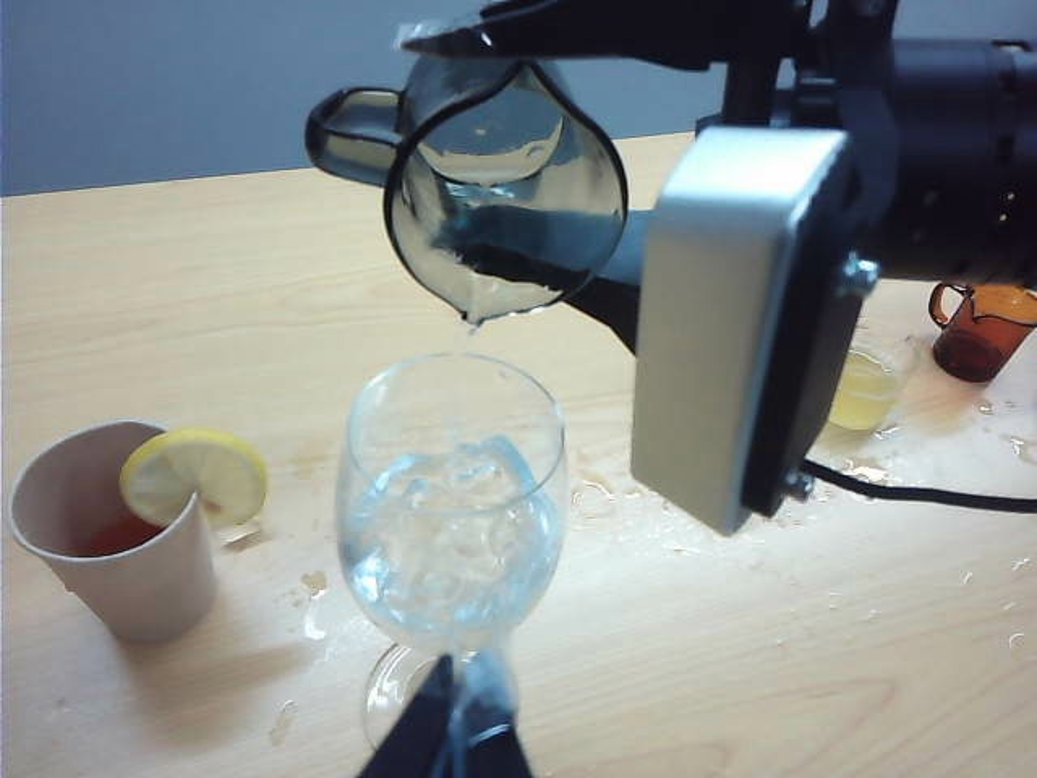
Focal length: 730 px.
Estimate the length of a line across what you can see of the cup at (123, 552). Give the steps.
Physical span ≈ 10.8 cm
Endpoints: (65, 437), (167, 638)
Span in pixels = √((167 − 65)² + (638 − 437)²) = 225 px
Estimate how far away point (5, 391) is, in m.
0.465
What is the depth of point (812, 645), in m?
0.399
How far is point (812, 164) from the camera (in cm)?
10.4
